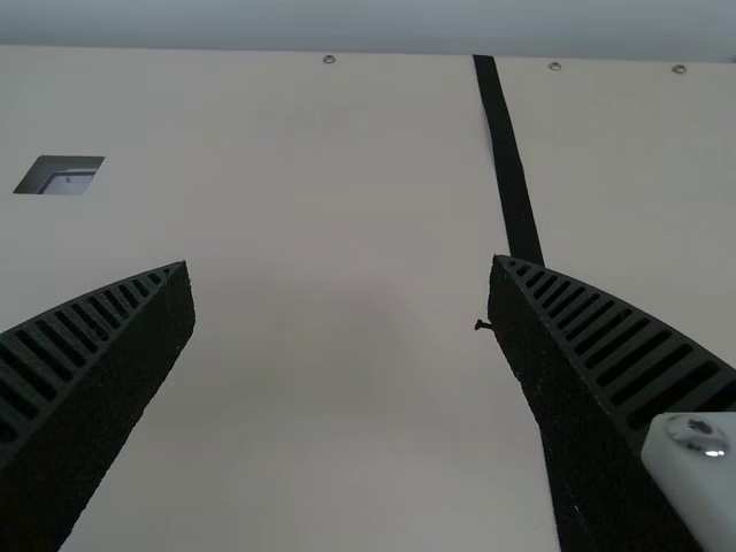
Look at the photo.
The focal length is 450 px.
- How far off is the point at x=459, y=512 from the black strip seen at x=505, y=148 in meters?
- ~0.311 metres
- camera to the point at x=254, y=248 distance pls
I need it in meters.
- ~0.346 metres
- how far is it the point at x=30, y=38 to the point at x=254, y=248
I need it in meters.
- ~0.480 metres
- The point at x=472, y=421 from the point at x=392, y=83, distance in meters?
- ~0.363 metres
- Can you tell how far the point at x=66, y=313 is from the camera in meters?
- ~0.090 metres
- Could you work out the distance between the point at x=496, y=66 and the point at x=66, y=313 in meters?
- ~0.520 metres
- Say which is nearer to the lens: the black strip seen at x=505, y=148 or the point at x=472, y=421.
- the point at x=472, y=421
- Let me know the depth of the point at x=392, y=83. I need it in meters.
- ~0.481 metres
